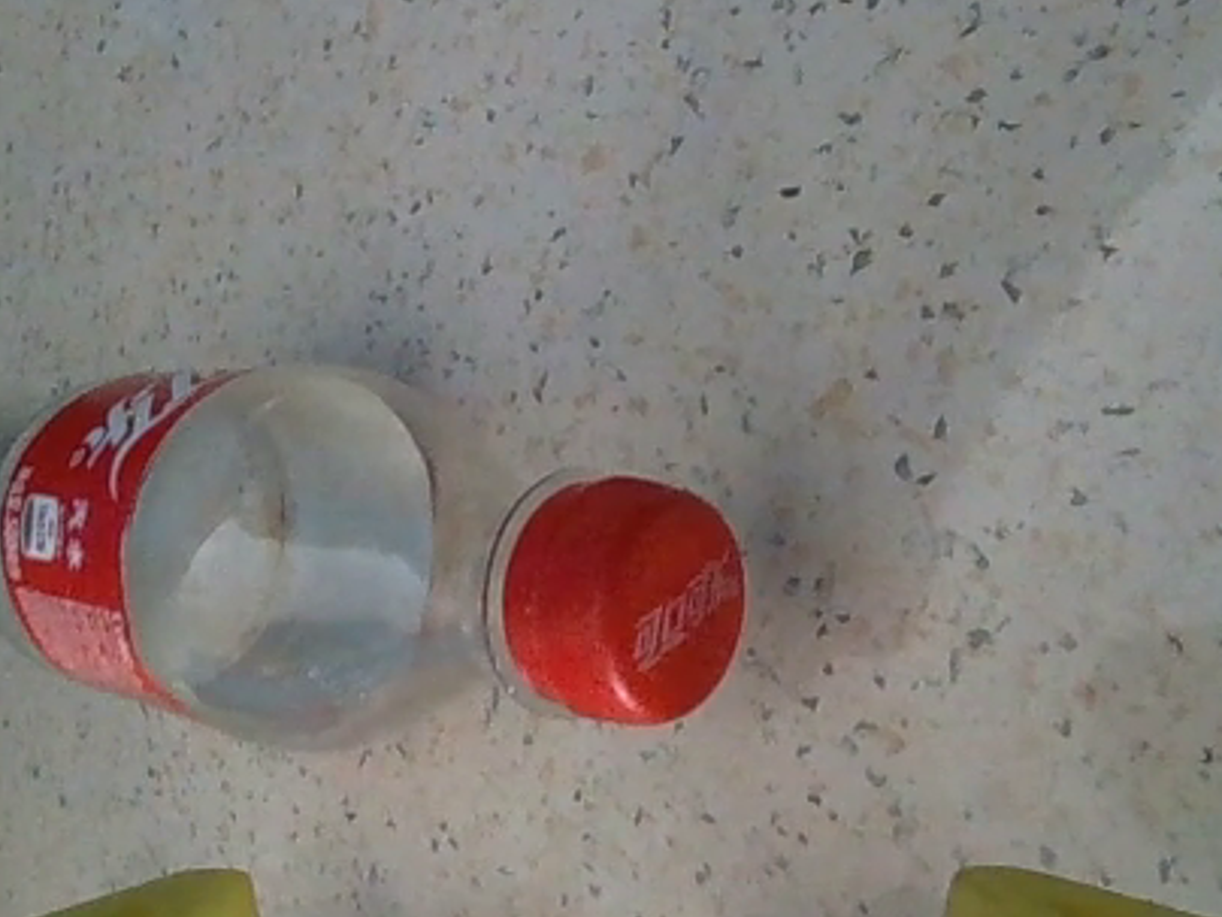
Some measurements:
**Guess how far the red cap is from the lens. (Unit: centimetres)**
13.7 centimeters

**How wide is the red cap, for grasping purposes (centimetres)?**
3.1 centimeters

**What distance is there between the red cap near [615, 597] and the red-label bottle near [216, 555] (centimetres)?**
6.5 centimeters

